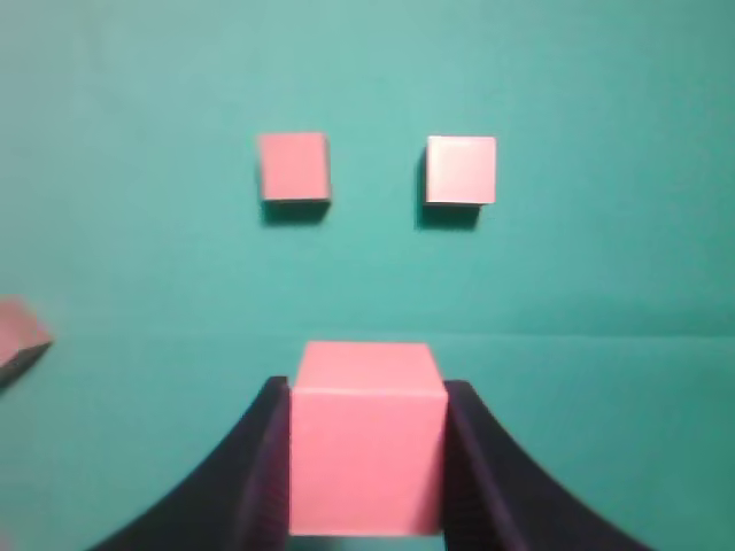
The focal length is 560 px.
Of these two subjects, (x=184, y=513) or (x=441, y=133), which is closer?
(x=184, y=513)

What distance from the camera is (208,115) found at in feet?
0.968

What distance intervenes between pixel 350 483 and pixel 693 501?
0.279 metres

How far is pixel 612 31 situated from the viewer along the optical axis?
0.959ft

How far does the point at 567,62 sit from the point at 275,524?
26.8cm

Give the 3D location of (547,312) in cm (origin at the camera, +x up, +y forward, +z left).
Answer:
(-3.1, 29.8, -9.3)

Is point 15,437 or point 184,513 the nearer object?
point 184,513

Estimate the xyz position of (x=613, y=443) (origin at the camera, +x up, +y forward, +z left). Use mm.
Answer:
(-100, 301, -129)

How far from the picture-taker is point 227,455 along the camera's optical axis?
0.282 feet

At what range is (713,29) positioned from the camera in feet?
0.965

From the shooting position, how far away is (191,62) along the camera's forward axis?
294 millimetres

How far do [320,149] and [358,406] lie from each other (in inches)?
7.04

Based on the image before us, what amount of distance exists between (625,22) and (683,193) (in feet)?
0.307

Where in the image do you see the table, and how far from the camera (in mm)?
(597, 277), 298 mm

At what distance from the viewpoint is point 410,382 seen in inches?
4.39

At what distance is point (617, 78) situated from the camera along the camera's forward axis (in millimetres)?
291

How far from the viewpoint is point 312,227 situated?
11.70 inches

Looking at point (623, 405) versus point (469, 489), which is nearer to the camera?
point (469, 489)
